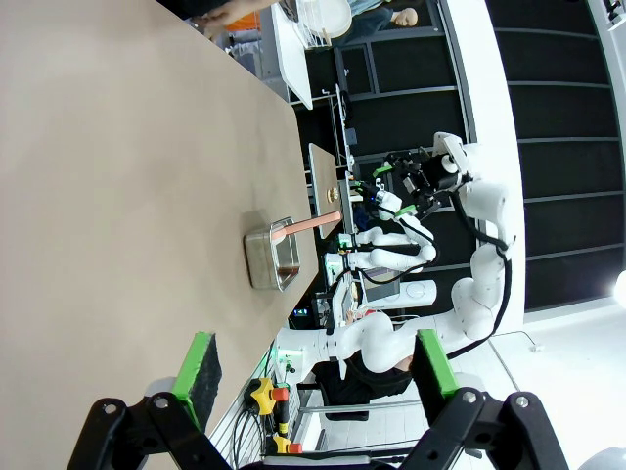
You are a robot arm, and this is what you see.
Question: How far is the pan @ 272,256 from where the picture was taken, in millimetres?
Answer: 615 millimetres.

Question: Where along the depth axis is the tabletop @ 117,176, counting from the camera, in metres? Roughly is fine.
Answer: 0.31 metres.

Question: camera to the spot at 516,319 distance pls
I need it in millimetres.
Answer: 3657 millimetres.

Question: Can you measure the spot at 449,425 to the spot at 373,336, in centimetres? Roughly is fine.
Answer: 102 centimetres.

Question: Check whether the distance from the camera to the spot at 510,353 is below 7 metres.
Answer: Yes.

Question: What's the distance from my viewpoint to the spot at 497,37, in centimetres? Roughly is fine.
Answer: 323 centimetres.

